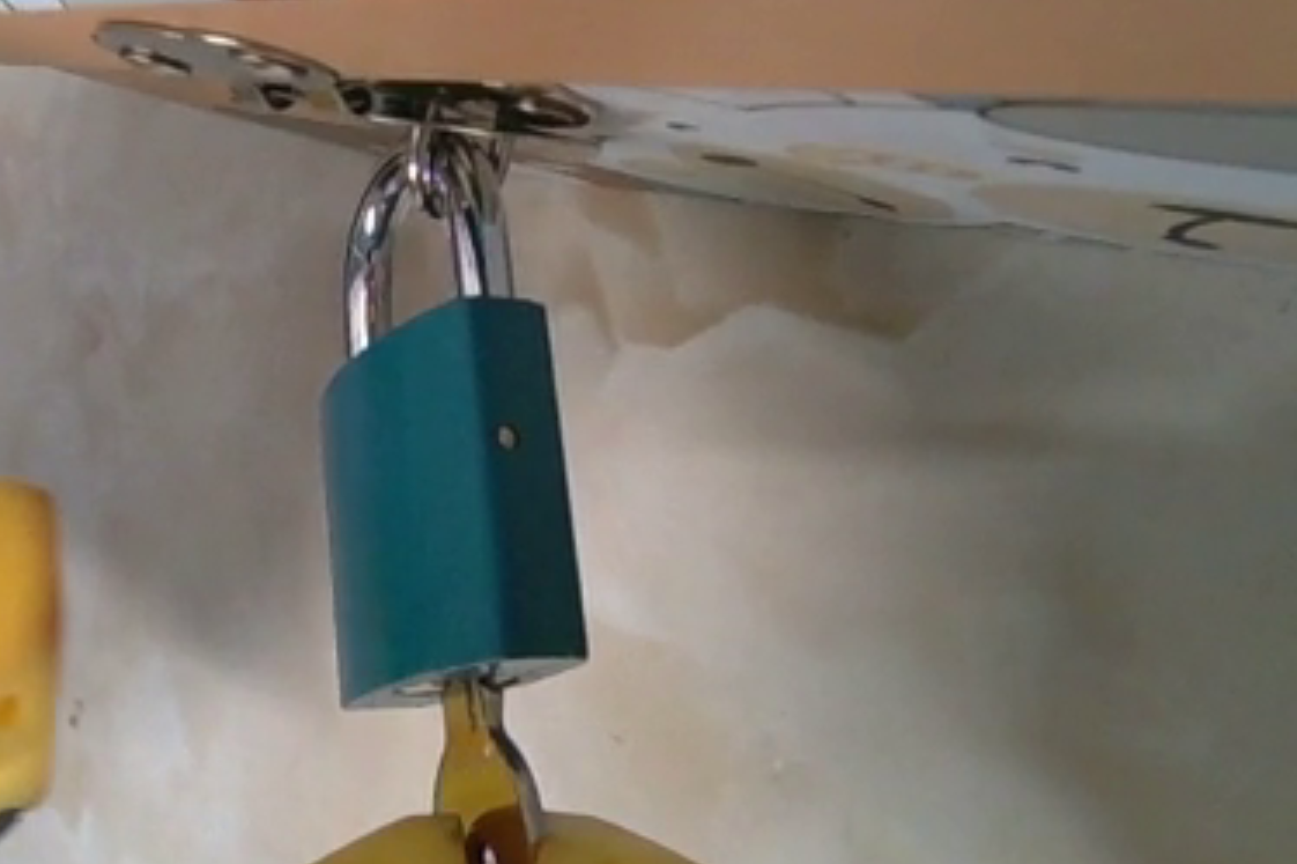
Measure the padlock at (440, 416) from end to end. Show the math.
Actual size ~ 3.7 cm
Edges: (415, 141), (464, 674)
Apparent size = sqrt((464 - 415)**2 + (674 - 141)**2) = 535 px
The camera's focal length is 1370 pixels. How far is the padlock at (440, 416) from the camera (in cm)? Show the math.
Depth = focal length * actual size / apparent size = 1370 * 3.7 / 535 = 9.5 cm
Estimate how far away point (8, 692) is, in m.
0.124
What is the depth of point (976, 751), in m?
0.108
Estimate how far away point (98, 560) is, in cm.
23.6
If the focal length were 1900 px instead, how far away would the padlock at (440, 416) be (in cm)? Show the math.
Depth = focal length * actual size / apparent size = 1900 * 3.7 / 535 = 13.1 cm
